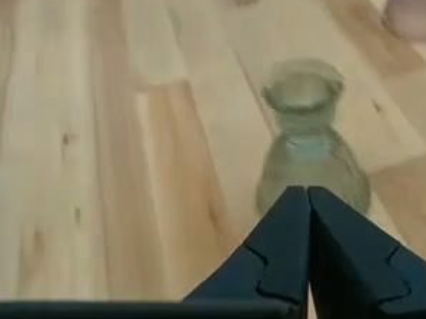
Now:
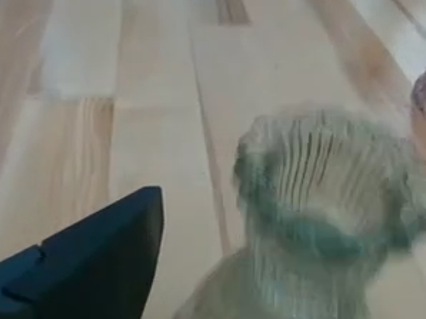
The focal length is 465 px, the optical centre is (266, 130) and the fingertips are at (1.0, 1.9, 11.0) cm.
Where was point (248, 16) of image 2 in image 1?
out of view
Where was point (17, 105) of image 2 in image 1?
[134, 99]
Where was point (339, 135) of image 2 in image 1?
[301, 69]
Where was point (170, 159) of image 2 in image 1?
[233, 103]
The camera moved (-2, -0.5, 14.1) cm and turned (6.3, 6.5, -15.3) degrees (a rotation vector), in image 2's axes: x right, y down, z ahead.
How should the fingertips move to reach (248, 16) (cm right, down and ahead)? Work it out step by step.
Match in image 1: out of view, so can't triangulate
Depth by eye ≈ 35.1 cm
Right of the camera = (x − centre x) × depth ÷ focal length = (248 − 266) × 35.1 ÷ 465 = -1.4 cm
Down from the camera = (y − centre y) × depth ÷ focal length = (16 − 130) × 35.1 ÷ 465 = -8.6 cm
From the fingertips = (right, down, depth) − fingertips = (-1.4, -8.6, 35.1) − (1.0, 1.9, 11.0) = (-2.4, -10.5, 24.1) cm
Would closing now pinch that exact spot? no
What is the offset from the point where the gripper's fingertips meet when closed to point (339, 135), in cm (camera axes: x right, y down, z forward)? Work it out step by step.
Match in image 1: (301, 69)
Lens distortion: small
With the camera's turn undone = (301, 69) rotated by (-6.3, -6.5, 15.3) degrees = (257, 124)
Disparity in x = 257 − 339 = -82 px
Pixels from centre = 257 − 266 = -9 px
Depth = (focal length × move right − pixels from centre × move ahead) ÷ disparity = (465 × (-2) − (-9) × 14.1) ÷ (-82) = (-930 − (-126.9)) ÷ (-82) = -803.1 ÷ (-82) = 9.8 cm
Right of the camera = (x − centre x) × depth ÷ focal length = (339 − 266) × 9.8 ÷ 465 = 1.5 cm
Down from the camera = (y − centre y) × depth ÷ focal length = (135 − 130) × 9.8 ÷ 465 = 0.1 cm
From the fingertips = (right, down, depth) − fingertips = (1.5, 0.1, 9.8) − (1.0, 1.9, 11.0) = (0.5, -1.8, -1.2) cm
Would closing now pinch that exact spot? no
